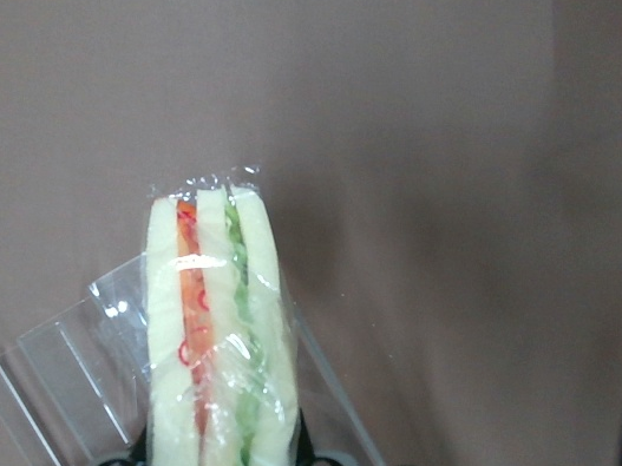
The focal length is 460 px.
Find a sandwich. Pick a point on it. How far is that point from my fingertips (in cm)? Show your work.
Where the fingertips would meet: pixel (231, 427), depth: about 15.5 cm
Sandwich: pixel (222, 420), depth: about 12.0 cm
Forward = object depth - fingertip depth = 12.0 - 15.5 = -3.5 cm
Right of the fingertips: about 0.0 cm
Down from the fingertips: about -1.4 cm
Straight-line distance = sqrt(forward^2 + right^2 + down^2) = sqrt((-3.5)^2 + 0.0^2 + (-1.4)^2) = 3.8 cm
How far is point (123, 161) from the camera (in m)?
0.36
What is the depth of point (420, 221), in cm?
34.9
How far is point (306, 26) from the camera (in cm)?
34.2
